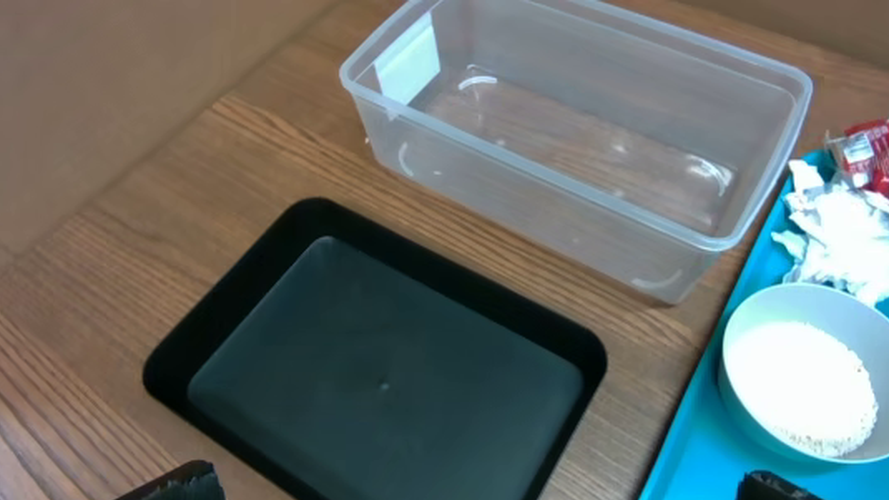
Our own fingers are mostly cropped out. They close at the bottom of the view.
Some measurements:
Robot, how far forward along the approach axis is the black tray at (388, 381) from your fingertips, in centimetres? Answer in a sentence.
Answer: The fingertips would draw even with the black tray at (388, 381) after a forward move of 25.4 cm.
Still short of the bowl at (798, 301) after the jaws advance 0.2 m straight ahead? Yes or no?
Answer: Yes
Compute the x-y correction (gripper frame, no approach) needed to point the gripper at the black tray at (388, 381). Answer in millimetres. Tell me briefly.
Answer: It's 67 mm left and 152 mm down.
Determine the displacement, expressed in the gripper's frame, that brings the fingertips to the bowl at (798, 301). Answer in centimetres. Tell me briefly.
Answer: Shift 21.8 cm right, 9.1 cm down and 26.0 cm forward.
